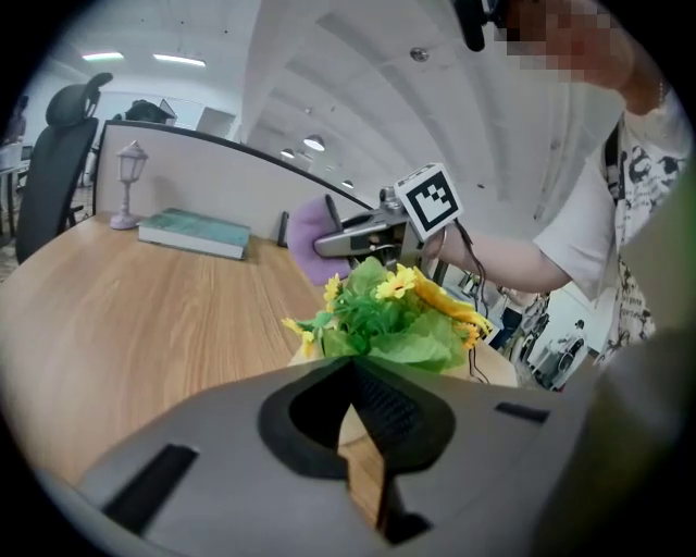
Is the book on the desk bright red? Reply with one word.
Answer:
No
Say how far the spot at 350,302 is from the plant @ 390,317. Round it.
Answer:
0.03 m
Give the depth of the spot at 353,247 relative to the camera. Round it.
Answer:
0.20 m
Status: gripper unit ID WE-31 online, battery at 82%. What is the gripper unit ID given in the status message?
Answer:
The gripper unit ID is WE-31.
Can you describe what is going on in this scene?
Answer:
A wooden desk in an office-like room holds a teal book, a small pale lamp-shaped ornament and an arrangement of yellow flowers with green leaves. A person on the right is holding a device with a black-and-white marker on it, near a soft purple object. A dark office chair stands on the left, beyond the desk.
